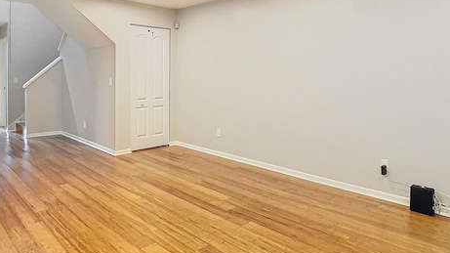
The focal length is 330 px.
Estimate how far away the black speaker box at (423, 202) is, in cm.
304.1
